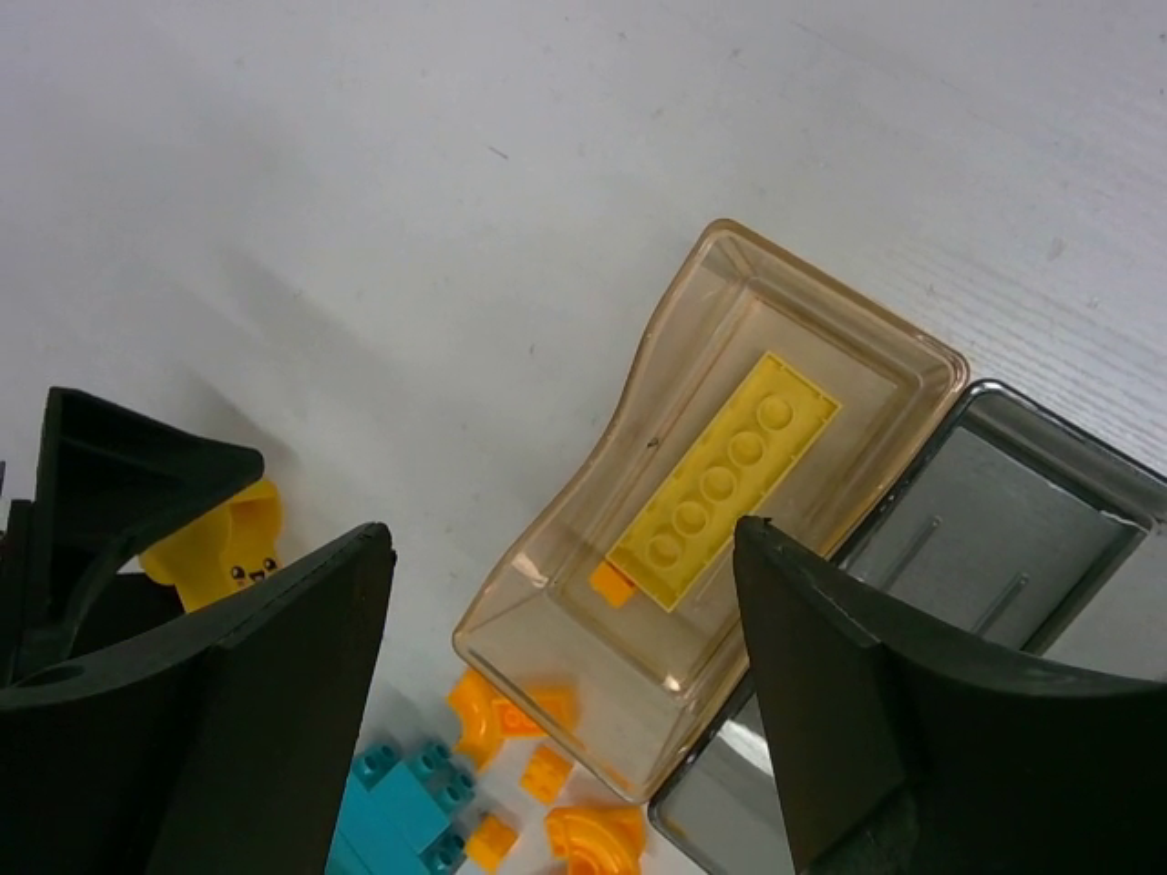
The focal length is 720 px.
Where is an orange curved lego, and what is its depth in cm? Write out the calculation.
Location: (597, 839)
Opposite edges: (549, 841), (644, 841)
Size in pixels = 644 − 549 = 95 px
Real size ≈ 3.7 cm
Distance from the camera = focal length × real size / size in pixels = 720 × 3.7 / 95 = 28.0 cm
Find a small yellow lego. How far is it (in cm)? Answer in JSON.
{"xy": [225, 551], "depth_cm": 32.2}
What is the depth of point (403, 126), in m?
0.309
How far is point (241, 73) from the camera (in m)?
0.339
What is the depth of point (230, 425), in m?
0.352
